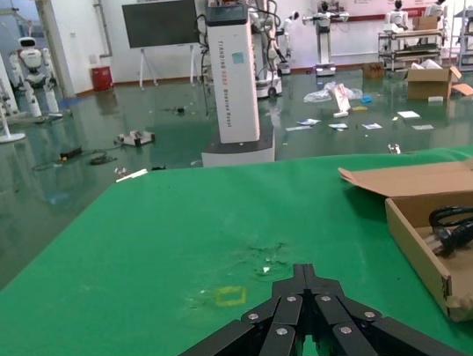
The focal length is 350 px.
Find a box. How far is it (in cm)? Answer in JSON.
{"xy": [420, 24], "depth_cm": 566.5}
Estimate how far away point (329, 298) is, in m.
0.137
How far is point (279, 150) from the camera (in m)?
3.077
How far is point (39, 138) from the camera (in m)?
3.942
